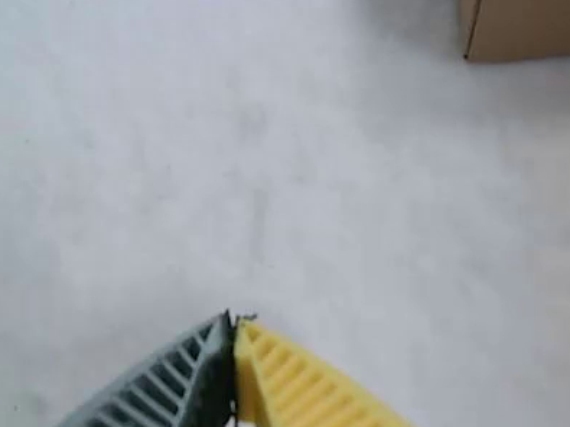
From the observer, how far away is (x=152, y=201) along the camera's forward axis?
0.612 feet

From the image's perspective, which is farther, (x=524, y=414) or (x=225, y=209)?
(x=225, y=209)

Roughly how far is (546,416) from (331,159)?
8.4 centimetres

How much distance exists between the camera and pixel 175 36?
0.21 metres

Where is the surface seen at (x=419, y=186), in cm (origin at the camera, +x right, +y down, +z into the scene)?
(3.7, -0.7, 17.9)

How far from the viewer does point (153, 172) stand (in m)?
0.19

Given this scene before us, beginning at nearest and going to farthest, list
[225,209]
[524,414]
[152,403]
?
[152,403] → [524,414] → [225,209]

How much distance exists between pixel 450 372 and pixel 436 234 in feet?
0.12

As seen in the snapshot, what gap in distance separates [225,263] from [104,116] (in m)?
0.06

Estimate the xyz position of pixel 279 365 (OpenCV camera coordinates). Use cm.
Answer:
(-0.1, 2.6, 11.2)

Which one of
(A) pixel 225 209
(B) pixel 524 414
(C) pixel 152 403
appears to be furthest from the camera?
(A) pixel 225 209

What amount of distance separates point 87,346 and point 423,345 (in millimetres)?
87

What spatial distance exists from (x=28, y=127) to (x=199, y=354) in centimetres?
12.2

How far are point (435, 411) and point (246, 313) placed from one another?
5.2 cm

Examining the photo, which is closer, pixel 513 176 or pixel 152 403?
pixel 152 403

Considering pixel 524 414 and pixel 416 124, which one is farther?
pixel 416 124

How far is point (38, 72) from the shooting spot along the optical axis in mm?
209

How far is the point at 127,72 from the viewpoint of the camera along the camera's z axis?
0.20 metres

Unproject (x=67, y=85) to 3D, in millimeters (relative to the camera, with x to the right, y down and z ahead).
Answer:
(-69, -41, 206)

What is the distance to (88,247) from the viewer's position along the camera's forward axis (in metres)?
0.18

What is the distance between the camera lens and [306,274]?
173mm

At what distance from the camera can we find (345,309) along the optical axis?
0.552ft

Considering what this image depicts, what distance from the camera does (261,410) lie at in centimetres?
10.7
